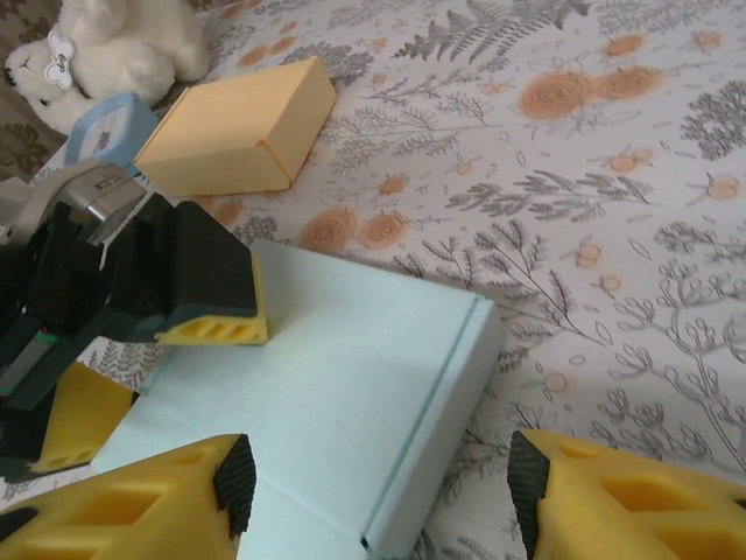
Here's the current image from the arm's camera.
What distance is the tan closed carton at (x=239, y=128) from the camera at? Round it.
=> Roughly 0.34 metres
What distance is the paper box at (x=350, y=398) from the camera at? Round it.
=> Roughly 0.18 metres
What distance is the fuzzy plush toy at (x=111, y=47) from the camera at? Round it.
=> Roughly 0.47 metres
